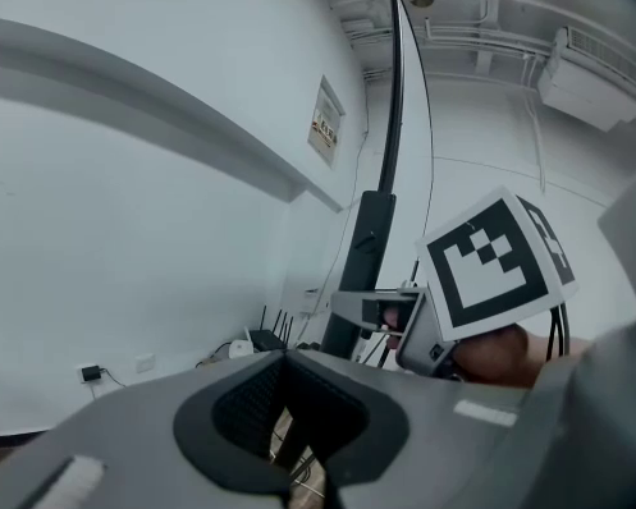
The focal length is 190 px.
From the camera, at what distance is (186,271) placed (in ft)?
2.38

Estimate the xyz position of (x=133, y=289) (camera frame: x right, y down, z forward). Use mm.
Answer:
(-679, 132, 519)

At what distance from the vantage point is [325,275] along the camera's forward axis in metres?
1.89

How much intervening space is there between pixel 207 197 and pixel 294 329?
1.28 metres

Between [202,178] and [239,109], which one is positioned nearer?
[239,109]

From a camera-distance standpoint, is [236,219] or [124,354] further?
[236,219]

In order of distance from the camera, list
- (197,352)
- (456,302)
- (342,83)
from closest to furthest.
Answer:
(456,302) < (197,352) < (342,83)

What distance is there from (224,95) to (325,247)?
4.646 ft

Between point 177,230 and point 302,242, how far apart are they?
89.2cm

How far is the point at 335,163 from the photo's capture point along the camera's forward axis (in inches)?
59.04

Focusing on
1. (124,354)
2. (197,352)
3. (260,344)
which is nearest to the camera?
(124,354)

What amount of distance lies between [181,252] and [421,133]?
221.2 cm

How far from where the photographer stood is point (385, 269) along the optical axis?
1746 mm

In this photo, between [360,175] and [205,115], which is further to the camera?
[360,175]

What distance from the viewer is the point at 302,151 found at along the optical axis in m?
1.05

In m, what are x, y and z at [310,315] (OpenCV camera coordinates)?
(-0.063, 0.563, 1.740)

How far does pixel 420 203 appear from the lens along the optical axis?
1.66 m

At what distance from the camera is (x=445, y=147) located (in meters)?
1.57

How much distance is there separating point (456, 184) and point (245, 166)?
1.74m

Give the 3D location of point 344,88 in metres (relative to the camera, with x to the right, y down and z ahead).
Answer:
(0.273, -1.395, 1.360)

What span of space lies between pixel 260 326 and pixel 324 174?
1.22 meters

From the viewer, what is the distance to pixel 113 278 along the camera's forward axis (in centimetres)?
44.0

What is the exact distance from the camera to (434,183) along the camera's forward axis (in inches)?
63.56
